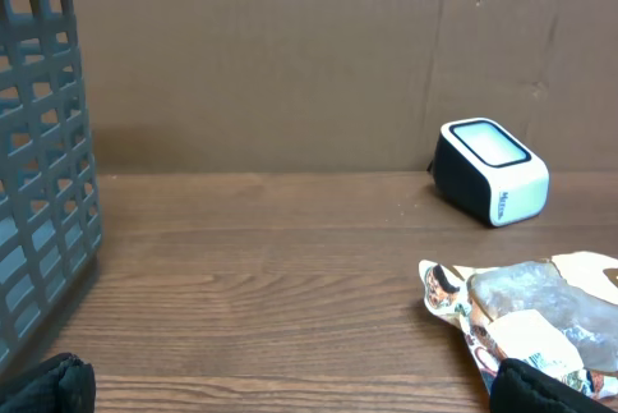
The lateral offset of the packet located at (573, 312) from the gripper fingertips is 20.9 centimetres right.
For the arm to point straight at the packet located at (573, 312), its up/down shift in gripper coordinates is 11.1 centimetres down.
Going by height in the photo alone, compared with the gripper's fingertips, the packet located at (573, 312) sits higher.
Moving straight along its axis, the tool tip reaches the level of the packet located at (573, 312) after 17.1 centimetres.
